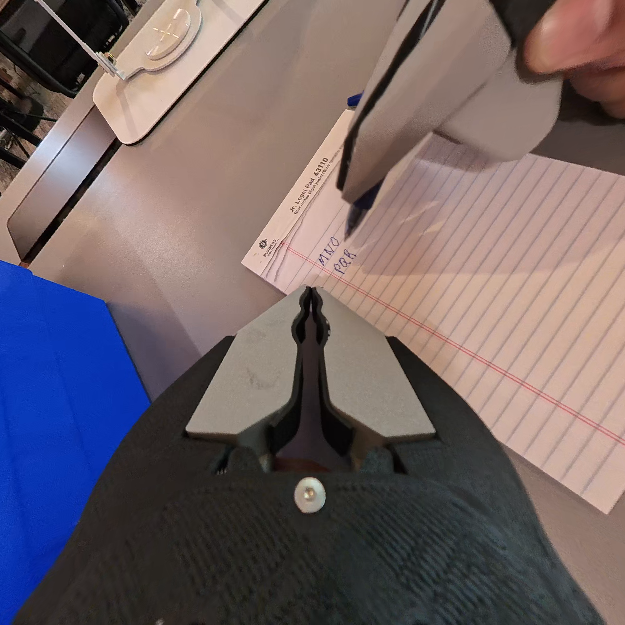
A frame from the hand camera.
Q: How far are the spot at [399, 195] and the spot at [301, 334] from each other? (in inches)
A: around 4.1 in
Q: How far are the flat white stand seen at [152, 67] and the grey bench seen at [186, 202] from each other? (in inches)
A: around 7.5 in
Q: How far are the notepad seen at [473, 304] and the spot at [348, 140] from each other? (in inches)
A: around 3.7 in
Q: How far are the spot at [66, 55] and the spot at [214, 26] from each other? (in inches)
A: around 65.3 in
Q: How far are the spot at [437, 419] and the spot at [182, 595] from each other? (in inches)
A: around 2.4 in
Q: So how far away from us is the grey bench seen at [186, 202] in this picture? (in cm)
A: around 22.2 cm
